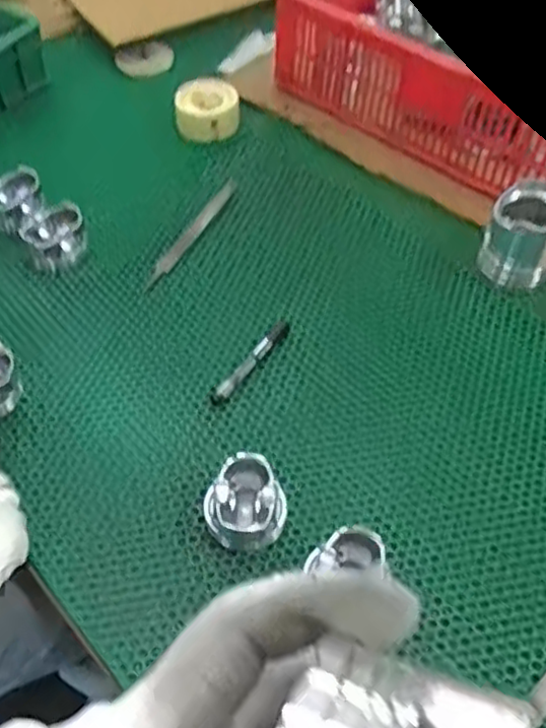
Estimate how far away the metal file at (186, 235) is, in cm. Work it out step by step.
Edge pixels: (235, 183), (146, 286)
Actual size across the line of sight ≈ 18.3 cm
Size in the image = √((235 - 146)² + (286 - 183)²) = 136 px
Focal length ≈ 700 px
Distance = focal length · actual size / size in the image = 700 · 18.3 / 136 = 94.2 cm
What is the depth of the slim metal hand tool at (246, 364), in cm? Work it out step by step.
Edge pixels: (288, 323), (212, 404)
Actual size across the line of sight ≈ 12.9 cm
Size in the image = √((288 - 212)² + (404 - 323)²) = 111 px
Distance = focal length · actual size / size in the image = 700 · 12.9 / 111 = 81.4 cm
